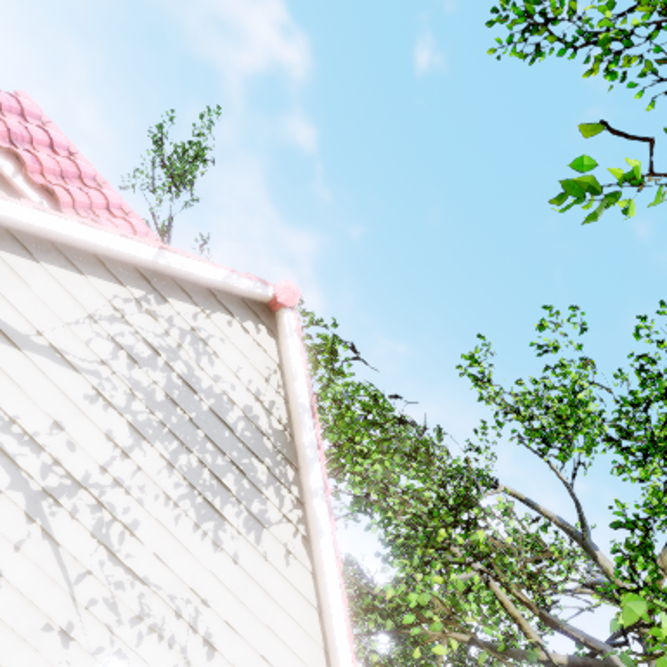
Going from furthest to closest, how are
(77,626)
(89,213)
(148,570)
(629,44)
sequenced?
1. (629,44)
2. (89,213)
3. (148,570)
4. (77,626)

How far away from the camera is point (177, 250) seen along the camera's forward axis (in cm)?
655

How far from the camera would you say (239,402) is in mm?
6648

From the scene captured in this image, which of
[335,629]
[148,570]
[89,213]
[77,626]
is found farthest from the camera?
[89,213]

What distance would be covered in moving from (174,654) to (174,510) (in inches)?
56.6

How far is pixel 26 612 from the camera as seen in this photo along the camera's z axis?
17.0ft

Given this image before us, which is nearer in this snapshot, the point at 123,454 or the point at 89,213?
the point at 123,454

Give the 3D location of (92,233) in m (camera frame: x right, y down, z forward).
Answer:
(-2.56, -1.05, 6.18)

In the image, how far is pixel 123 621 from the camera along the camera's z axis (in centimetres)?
549

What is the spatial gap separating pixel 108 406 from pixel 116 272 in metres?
1.52

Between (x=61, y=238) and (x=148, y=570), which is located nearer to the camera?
(x=148, y=570)

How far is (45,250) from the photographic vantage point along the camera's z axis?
618 centimetres

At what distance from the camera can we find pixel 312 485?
6.48m

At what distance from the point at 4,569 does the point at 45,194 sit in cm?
404

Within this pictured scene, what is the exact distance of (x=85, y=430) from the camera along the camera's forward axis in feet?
19.2

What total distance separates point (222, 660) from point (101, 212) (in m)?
5.63

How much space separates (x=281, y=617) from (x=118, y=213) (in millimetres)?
5673

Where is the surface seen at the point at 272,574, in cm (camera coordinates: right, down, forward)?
(-69, 279, 625)

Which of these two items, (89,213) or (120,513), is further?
(89,213)

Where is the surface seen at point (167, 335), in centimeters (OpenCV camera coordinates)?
(-190, 5, 651)

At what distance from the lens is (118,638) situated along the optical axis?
214 inches

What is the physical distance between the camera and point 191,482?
6.14 metres

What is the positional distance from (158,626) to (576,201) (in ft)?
18.1
